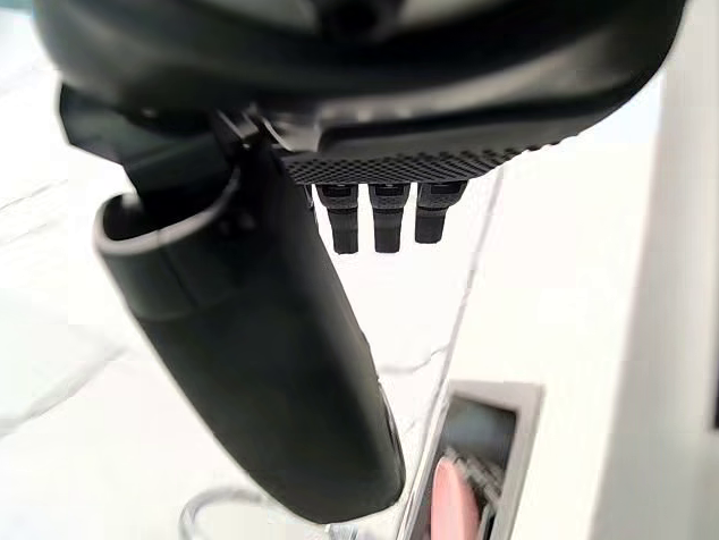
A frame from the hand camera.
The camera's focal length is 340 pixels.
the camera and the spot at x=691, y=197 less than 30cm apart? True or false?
true

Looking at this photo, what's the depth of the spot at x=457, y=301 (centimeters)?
69.7cm

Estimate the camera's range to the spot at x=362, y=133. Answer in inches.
2.2in

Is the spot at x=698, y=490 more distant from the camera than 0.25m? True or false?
false

